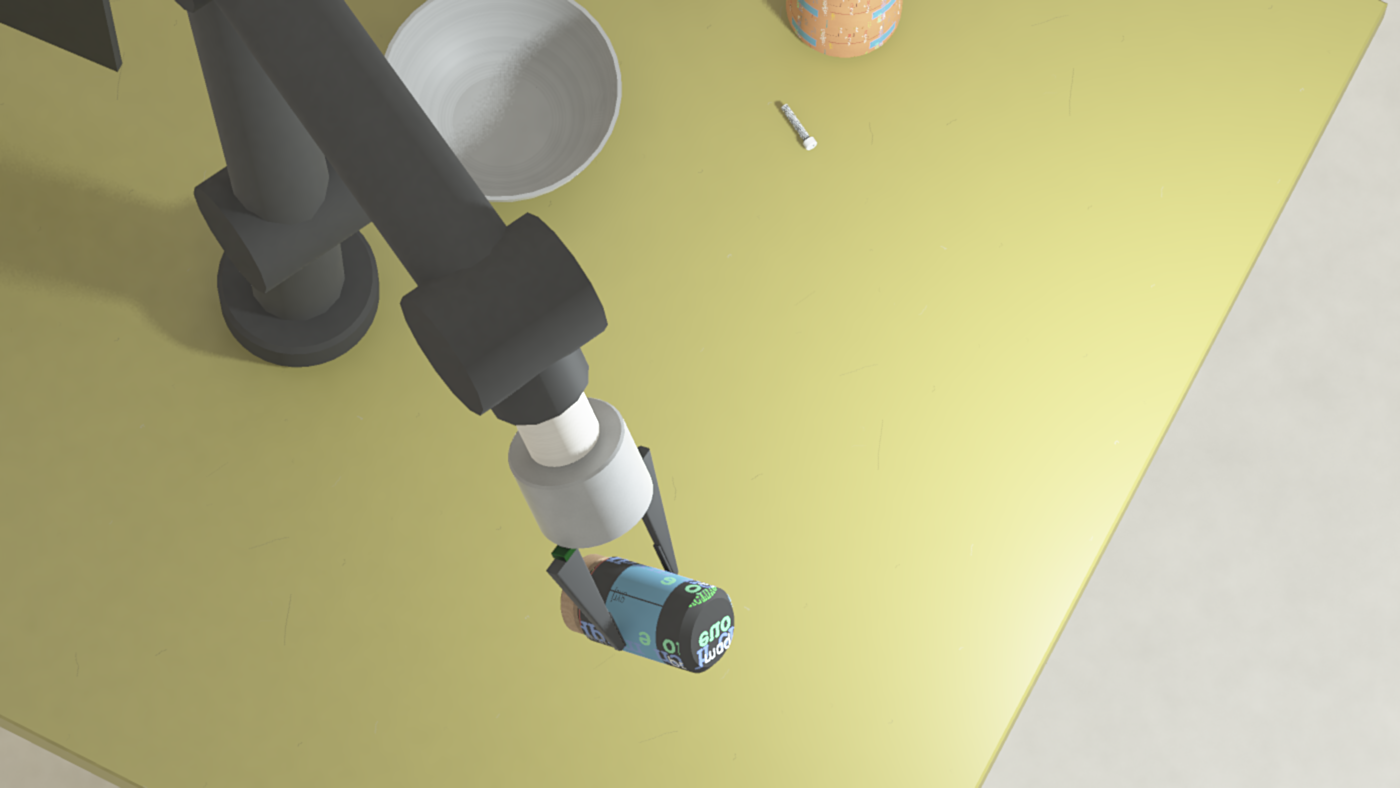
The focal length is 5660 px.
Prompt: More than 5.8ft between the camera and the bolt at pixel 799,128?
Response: Yes.

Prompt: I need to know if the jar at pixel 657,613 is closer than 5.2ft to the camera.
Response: No.

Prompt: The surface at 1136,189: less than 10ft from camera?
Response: No.

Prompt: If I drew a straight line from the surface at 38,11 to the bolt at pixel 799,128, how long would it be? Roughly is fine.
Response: It's about 2ft.

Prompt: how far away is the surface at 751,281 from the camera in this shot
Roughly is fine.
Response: I'd estimate 14ft.

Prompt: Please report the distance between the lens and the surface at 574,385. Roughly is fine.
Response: Maybe 12ft.

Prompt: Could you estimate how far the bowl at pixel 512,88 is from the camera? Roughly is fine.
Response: Maybe 14ft.

